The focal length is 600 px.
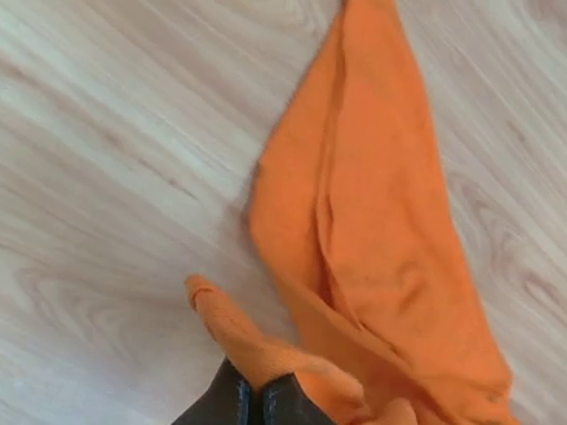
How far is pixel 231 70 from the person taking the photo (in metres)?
0.345

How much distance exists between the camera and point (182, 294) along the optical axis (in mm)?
332

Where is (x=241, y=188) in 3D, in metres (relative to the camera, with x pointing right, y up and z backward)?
(-0.025, 0.013, -0.349)

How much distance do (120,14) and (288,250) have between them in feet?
0.516

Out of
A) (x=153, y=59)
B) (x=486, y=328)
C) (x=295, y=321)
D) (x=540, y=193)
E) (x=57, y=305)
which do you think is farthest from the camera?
(x=540, y=193)

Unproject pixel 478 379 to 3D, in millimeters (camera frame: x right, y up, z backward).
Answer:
(140, -121, -428)

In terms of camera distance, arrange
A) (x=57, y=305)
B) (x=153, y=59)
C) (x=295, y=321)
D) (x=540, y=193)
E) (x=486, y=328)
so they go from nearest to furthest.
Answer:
(x=57, y=305) → (x=153, y=59) → (x=295, y=321) → (x=486, y=328) → (x=540, y=193)

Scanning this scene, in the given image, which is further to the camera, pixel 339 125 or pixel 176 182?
pixel 339 125

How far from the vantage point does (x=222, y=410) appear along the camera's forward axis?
0.311 feet

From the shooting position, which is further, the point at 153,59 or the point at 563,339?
the point at 563,339

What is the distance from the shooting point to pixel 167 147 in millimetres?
326

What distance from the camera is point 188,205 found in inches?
13.11

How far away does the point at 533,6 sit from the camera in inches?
18.72

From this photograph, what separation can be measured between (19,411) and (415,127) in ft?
0.953

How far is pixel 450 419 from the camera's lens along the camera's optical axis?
414 millimetres

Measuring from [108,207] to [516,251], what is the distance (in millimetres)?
321

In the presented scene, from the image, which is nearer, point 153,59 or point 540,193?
point 153,59

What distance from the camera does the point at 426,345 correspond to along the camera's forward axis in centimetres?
40.3

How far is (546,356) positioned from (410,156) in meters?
0.232

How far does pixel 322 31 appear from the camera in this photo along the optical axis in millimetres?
376

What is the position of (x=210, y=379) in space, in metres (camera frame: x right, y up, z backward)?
(-0.043, -0.097, -0.341)

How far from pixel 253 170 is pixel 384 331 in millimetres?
135

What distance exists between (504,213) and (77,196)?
0.319 m
